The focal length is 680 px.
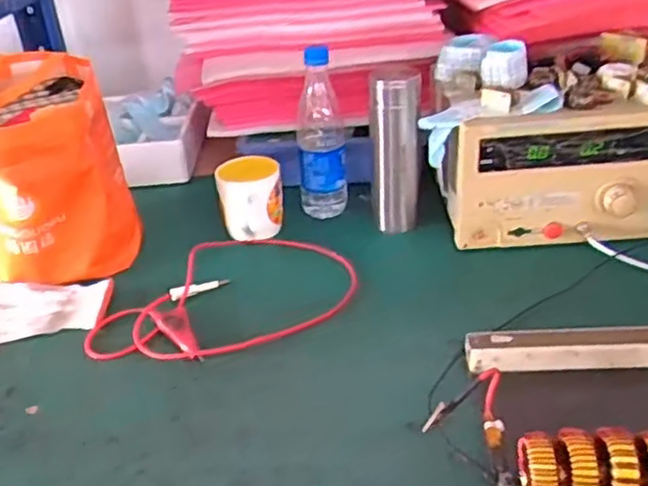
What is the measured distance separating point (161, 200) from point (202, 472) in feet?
1.823

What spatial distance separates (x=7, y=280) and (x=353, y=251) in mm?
429

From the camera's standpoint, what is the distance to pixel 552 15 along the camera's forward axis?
93.8cm

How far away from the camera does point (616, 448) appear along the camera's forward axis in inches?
19.58

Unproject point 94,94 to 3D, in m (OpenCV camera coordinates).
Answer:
(-0.274, -0.177, 0.795)

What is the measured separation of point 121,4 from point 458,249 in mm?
838

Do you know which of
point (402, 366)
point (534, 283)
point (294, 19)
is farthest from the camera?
point (294, 19)

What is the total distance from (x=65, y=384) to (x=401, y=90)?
0.496m

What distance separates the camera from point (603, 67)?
886 mm

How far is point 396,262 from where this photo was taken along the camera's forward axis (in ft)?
2.855

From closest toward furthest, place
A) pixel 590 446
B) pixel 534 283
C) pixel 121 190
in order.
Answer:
pixel 590 446 < pixel 534 283 < pixel 121 190

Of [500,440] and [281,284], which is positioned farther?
[281,284]

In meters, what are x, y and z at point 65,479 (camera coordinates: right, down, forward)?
(-0.220, 0.201, 0.567)

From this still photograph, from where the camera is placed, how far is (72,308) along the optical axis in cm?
76.8

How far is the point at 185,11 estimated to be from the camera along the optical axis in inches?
39.48

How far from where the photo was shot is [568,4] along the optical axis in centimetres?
93.0

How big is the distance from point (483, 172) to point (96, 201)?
454 millimetres

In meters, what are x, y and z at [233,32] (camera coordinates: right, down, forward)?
(-0.137, -0.318, 1.018)

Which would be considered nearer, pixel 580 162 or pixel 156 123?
pixel 580 162

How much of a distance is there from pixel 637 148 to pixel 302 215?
1.398ft

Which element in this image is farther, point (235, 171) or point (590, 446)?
point (235, 171)

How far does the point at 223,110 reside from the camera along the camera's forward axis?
3.550 feet

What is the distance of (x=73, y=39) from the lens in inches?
51.69
